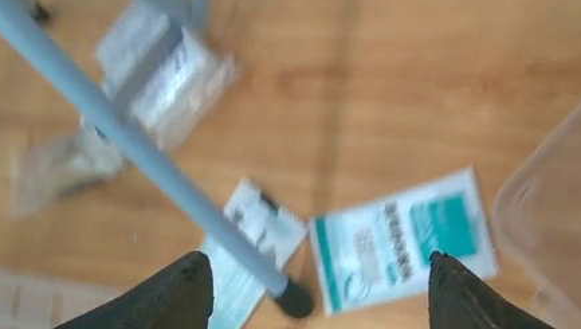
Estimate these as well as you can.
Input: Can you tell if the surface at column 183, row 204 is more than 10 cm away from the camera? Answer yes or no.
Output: yes
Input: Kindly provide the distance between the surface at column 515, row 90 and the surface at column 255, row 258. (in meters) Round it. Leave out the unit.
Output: 0.17
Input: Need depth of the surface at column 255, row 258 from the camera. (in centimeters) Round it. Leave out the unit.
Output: 31
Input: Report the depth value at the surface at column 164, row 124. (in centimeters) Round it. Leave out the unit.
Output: 41
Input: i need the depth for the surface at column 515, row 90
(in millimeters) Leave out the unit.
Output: 312
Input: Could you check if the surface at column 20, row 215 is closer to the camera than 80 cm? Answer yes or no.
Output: yes
